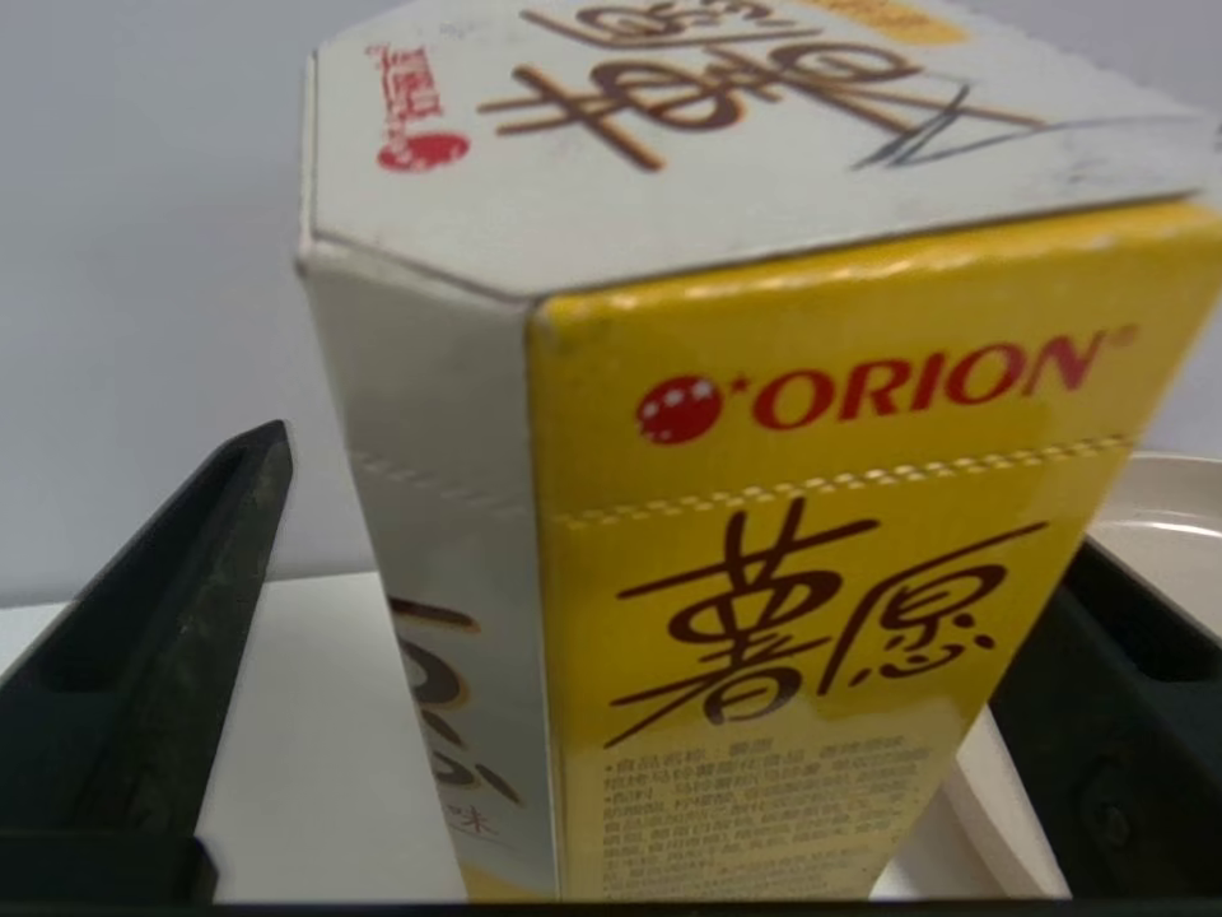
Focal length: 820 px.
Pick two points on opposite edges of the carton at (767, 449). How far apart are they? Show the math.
Physical span ≈ 5.1 cm
Edge pixels: (350, 449), (1130, 449)
Apparent span = 1130 - 350 = 780 px
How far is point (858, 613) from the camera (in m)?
0.062
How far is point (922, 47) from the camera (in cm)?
6.2
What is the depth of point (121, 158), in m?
0.200
